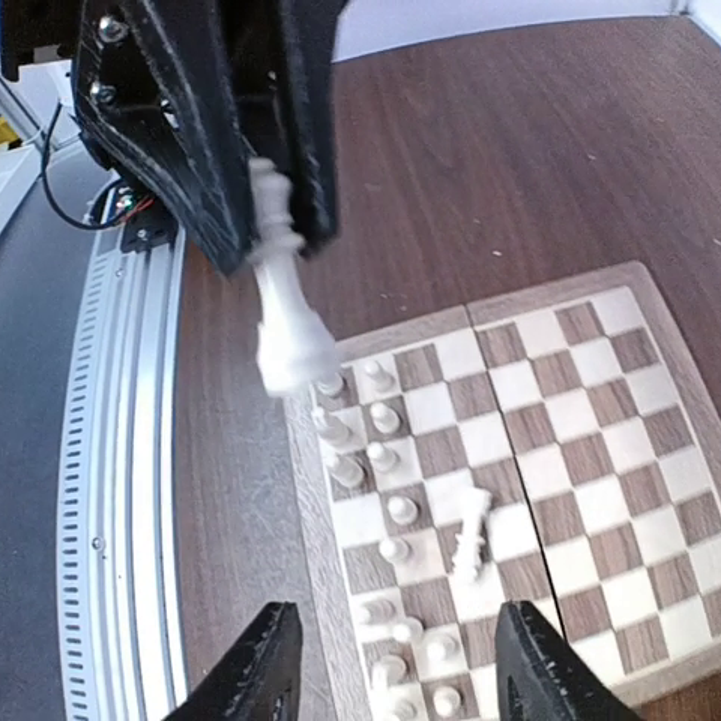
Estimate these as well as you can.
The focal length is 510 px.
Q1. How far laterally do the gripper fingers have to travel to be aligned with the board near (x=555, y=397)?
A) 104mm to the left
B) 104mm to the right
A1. B

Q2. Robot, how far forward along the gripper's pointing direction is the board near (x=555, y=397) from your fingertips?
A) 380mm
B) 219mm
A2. B

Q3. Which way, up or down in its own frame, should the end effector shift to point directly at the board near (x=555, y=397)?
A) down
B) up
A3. A

